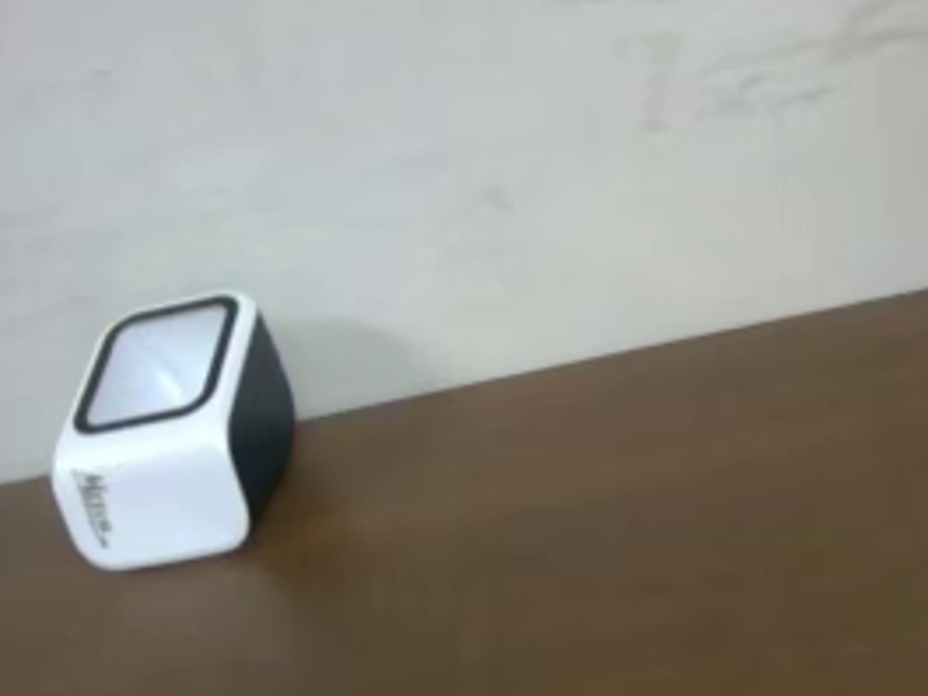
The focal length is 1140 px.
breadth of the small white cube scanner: 11.9 centimeters
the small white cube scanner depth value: 51.0 centimeters
